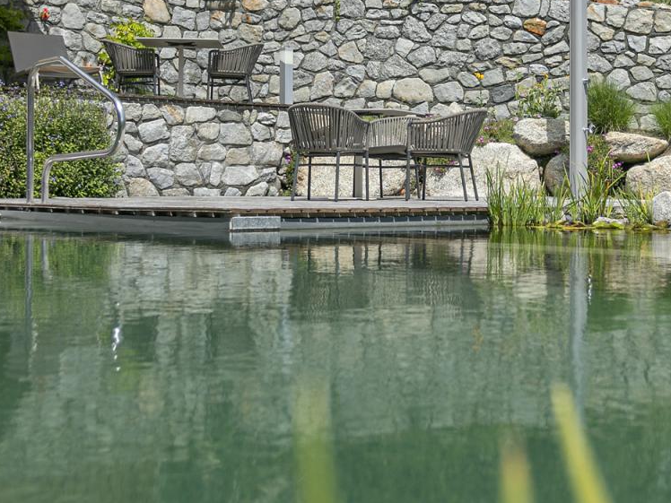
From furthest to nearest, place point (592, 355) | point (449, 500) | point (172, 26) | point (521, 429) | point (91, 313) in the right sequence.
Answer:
point (172, 26), point (91, 313), point (592, 355), point (521, 429), point (449, 500)

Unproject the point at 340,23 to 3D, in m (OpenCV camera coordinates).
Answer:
(0.07, -2.68, 12.89)

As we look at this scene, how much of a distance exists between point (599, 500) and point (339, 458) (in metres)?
1.71

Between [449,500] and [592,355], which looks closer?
[449,500]

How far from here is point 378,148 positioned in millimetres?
9332

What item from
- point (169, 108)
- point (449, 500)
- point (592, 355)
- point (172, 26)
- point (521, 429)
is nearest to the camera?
point (449, 500)

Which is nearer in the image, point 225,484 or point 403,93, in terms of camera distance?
point 225,484

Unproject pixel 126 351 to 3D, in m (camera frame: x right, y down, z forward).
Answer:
(-0.58, 0.28, 3.22)

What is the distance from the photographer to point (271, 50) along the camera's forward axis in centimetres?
1301

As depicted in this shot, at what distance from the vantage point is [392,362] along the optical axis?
3.00 meters

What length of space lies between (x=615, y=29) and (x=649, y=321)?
9685 mm

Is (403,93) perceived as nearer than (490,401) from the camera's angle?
No

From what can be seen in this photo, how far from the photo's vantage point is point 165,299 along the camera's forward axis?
4.33m

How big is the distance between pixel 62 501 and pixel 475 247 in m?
5.58

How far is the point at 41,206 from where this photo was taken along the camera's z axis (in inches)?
331

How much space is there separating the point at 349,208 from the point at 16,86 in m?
4.70

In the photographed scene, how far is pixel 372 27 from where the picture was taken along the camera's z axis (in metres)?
12.8

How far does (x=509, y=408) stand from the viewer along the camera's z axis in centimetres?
244

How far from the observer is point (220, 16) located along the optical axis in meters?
13.3

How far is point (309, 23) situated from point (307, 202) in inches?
188

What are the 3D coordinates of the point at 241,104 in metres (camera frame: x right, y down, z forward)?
(-0.94, -1.51, 11.38)

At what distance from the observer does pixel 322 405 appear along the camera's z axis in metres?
0.42

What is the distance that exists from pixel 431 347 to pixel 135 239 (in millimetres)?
4639
